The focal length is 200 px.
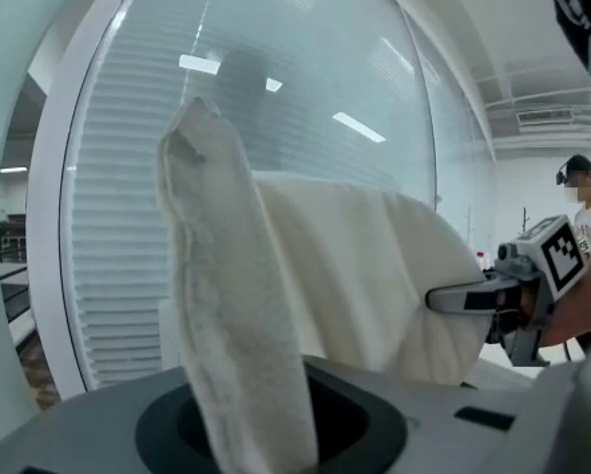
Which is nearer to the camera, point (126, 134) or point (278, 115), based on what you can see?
point (126, 134)

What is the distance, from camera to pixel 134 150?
0.824 ft

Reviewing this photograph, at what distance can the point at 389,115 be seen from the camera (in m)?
0.639

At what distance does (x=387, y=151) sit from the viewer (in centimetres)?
62.5

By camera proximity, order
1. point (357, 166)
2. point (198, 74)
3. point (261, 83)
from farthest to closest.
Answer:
point (357, 166)
point (261, 83)
point (198, 74)

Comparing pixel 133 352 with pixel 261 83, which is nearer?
pixel 133 352

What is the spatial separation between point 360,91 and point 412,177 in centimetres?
36.6

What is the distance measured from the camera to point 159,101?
267 millimetres

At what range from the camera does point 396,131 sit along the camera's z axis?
66.1 cm

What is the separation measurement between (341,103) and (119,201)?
0.566 meters

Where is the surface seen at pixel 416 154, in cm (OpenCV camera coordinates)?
(49.0, -33.3, 74.9)

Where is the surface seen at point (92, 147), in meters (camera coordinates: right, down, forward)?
(-0.309, -0.151, 0.212)

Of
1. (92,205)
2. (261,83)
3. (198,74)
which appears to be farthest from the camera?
(261,83)

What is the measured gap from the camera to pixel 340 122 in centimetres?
50.4

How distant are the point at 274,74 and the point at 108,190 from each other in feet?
1.342

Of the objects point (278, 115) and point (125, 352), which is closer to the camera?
point (125, 352)

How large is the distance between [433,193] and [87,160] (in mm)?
1116

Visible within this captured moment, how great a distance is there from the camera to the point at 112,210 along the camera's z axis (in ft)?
0.780

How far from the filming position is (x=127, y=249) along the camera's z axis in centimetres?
25.2

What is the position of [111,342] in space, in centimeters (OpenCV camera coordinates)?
(-31.3, 17.8, 23.3)

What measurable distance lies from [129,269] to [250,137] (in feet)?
1.067

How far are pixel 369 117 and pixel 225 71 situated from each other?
0.439 m

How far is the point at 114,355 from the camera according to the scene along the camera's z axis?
233mm
